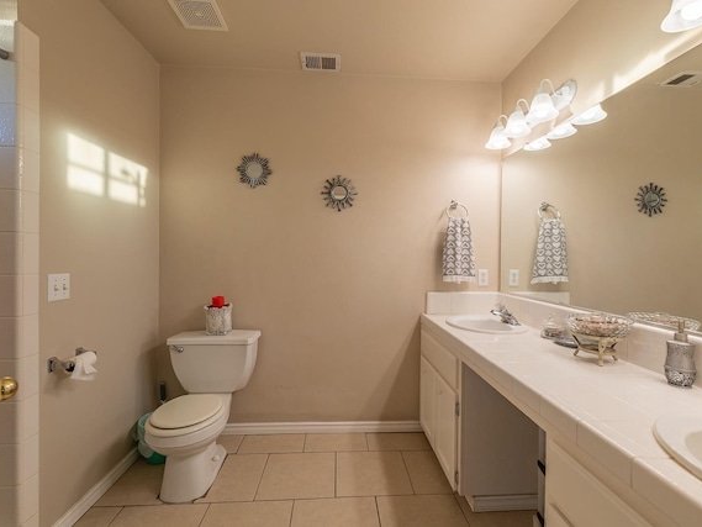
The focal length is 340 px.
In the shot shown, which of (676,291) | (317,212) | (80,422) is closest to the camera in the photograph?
(676,291)

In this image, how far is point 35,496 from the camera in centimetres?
135

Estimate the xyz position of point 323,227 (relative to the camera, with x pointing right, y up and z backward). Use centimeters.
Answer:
(-19, 25, -241)

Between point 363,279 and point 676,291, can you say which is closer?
point 676,291

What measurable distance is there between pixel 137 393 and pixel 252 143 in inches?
70.2

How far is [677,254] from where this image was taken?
1208mm

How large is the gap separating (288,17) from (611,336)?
2.17 m

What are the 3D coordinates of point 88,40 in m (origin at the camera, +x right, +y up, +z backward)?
(-1.30, 1.11, -1.74)

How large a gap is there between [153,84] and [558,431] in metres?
2.86

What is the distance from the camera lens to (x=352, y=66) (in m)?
2.30

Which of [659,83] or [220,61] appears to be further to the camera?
[220,61]

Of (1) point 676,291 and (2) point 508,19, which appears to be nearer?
(1) point 676,291

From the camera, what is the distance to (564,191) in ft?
5.98

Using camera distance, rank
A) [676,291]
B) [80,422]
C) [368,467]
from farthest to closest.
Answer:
1. [368,467]
2. [80,422]
3. [676,291]

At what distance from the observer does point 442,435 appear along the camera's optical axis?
1.88 m

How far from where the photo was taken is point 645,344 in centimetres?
128

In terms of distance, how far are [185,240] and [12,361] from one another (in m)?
1.23

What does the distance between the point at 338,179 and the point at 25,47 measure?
1574 mm

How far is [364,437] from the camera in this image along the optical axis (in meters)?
2.36

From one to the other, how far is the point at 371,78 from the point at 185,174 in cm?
145

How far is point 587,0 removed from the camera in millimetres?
1598

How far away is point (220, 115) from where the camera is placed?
2388 millimetres

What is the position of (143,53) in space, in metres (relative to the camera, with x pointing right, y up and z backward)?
(-1.30, 1.32, -2.21)
